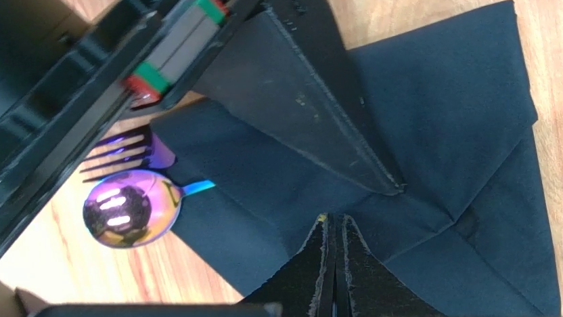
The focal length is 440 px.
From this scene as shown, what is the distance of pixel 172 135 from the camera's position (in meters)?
0.209

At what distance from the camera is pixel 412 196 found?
0.495ft

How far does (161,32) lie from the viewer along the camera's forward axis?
0.105 m

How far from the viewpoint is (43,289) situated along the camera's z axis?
343mm

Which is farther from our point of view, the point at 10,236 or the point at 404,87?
the point at 404,87

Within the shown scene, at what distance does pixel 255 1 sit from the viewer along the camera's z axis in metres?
0.116

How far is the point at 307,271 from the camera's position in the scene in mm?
93

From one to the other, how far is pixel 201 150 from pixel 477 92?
12.2cm

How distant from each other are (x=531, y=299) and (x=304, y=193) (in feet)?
0.301

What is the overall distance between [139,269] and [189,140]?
0.103 m

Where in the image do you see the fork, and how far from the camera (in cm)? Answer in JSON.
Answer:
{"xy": [128, 150], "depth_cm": 23.3}

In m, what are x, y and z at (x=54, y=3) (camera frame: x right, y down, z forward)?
(-0.056, -0.038, 0.118)

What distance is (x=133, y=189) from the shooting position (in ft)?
0.714

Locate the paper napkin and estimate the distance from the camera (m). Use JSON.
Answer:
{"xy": [470, 129], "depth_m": 0.134}

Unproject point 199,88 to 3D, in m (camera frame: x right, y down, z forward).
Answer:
(-0.030, -0.026, 0.172)

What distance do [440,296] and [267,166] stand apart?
0.086 metres

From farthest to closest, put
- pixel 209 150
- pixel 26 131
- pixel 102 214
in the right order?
1. pixel 102 214
2. pixel 209 150
3. pixel 26 131

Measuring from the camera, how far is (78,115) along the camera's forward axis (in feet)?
0.308

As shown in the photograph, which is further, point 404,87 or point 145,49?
point 404,87
